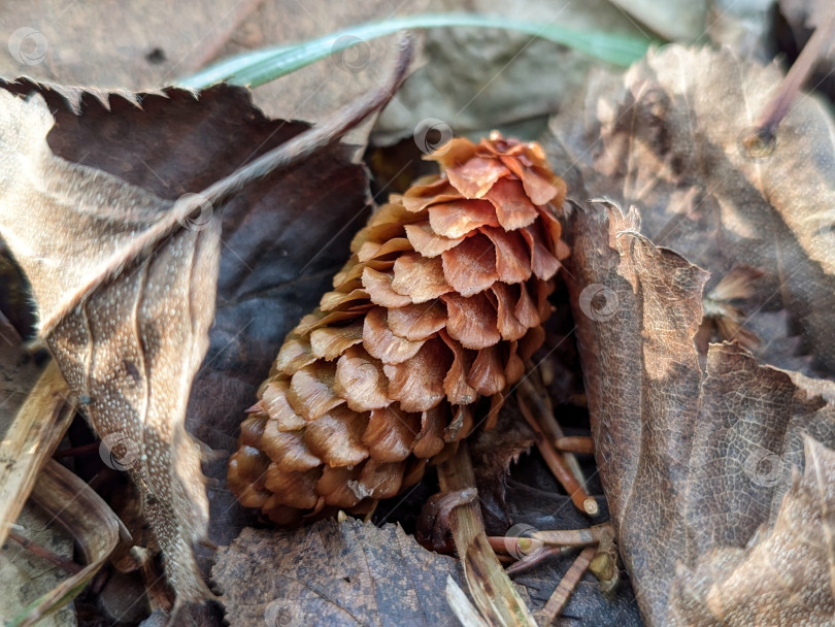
the brown pine cone at pixel <407, 337> measured length (millimeters) ... 41
the brown pine cone at pixel <407, 337> grip opening (millimeters) ... 19
distance camera to the green grass blade at pixel <345, 38> (millimeters) ... 116
the brown pine cone at pixel <407, 337> observed depth (millimeters) ... 90
